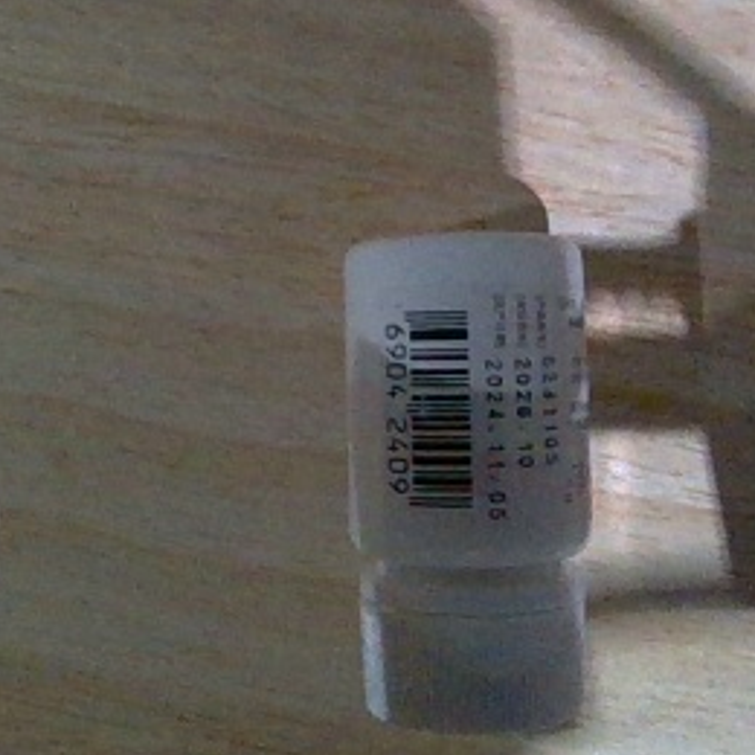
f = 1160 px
1. Does the width of the medicine bottle exceed 2 inches? True or false?
False
2. real length of the medicine bottle? Write numbers in words.
Two inches
